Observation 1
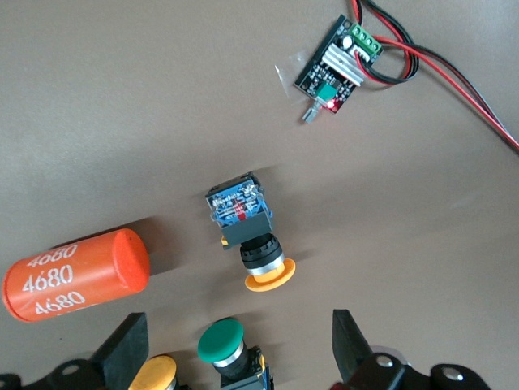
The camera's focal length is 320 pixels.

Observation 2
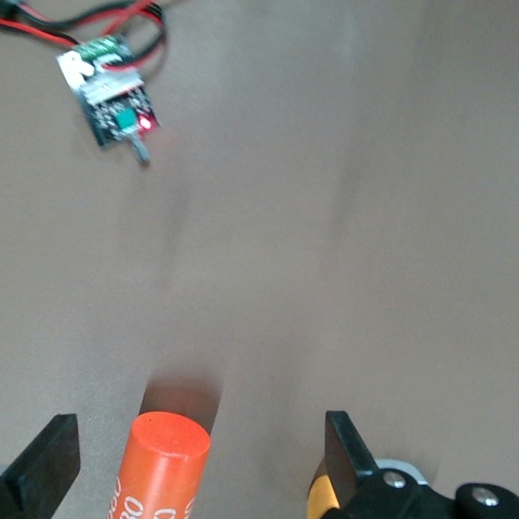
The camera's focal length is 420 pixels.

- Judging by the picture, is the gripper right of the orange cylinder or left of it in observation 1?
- Right
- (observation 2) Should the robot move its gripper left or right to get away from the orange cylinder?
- Right
